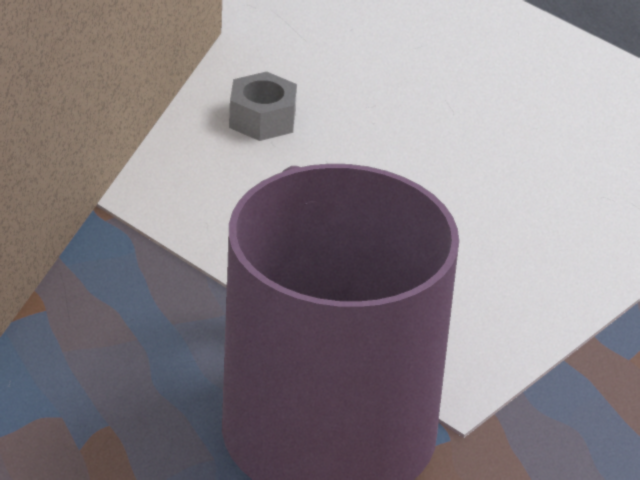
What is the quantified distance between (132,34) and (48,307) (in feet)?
0.454

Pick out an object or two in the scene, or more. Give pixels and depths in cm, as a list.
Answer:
- nut (263, 106): 108.7 cm

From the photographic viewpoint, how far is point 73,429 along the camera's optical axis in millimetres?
928

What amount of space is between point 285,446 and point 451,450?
8.3cm

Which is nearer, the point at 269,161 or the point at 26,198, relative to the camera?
the point at 26,198

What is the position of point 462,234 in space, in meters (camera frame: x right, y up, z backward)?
(0.067, 0.003, -1.043)

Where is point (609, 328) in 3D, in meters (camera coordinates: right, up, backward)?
(0.130, -0.040, -0.998)

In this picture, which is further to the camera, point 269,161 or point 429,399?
point 269,161

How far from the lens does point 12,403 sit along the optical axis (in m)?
0.939

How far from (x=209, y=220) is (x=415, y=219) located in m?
0.166

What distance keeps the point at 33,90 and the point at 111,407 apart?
0.453 ft

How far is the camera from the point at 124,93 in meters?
1.045

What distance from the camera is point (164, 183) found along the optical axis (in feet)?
3.485

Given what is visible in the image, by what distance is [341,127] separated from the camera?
110.6 centimetres

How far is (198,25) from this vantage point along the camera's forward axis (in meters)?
1.127

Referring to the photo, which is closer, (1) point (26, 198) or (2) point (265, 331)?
(2) point (265, 331)

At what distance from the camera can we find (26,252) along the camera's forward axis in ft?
3.194

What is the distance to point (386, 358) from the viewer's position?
0.854 metres
